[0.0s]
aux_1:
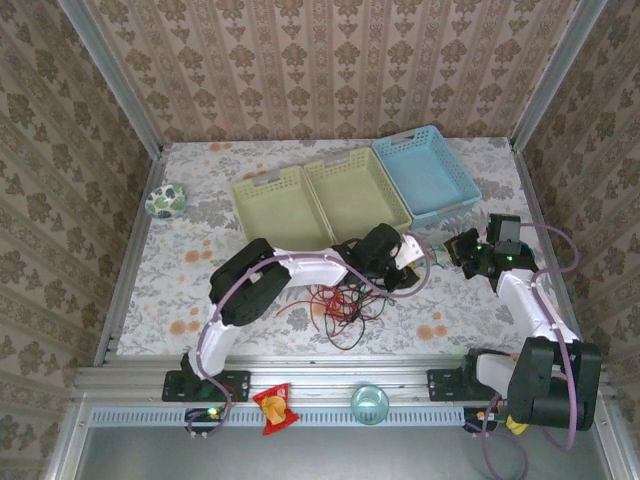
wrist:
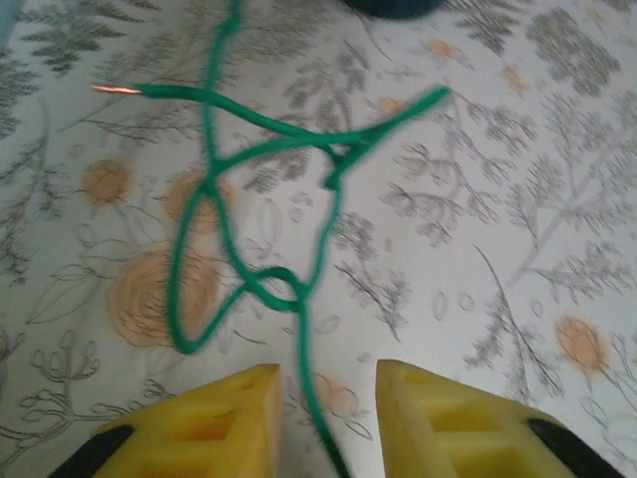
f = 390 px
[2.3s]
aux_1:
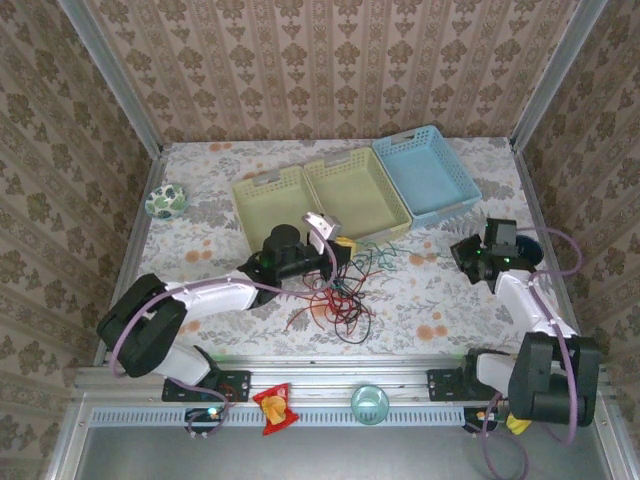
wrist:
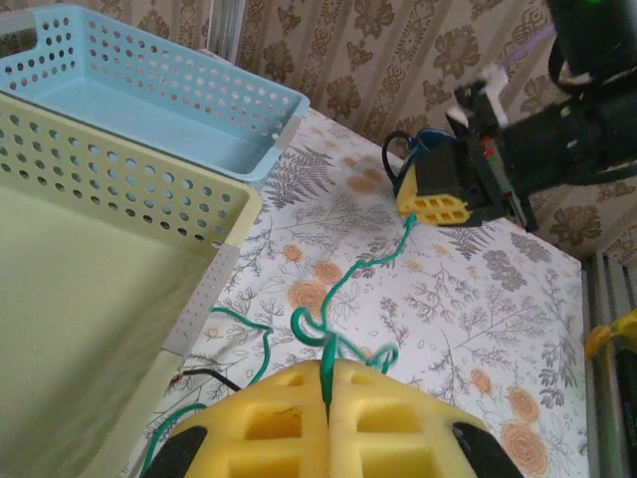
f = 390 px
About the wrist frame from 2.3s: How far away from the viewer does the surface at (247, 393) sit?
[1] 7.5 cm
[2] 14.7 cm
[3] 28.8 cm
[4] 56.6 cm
[1] 7.5 cm
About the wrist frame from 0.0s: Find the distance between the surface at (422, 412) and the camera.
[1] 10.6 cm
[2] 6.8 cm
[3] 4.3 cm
[2] 6.8 cm
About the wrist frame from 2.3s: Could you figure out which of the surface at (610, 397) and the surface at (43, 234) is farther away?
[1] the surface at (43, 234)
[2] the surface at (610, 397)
[2] the surface at (610, 397)
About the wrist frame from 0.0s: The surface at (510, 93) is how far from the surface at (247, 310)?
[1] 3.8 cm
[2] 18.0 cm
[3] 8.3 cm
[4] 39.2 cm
[2] 18.0 cm
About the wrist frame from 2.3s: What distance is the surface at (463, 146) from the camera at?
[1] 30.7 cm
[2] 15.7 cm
[1] 30.7 cm
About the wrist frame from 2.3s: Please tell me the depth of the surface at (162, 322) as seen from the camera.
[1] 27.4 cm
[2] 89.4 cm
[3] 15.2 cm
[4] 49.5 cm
[1] 27.4 cm
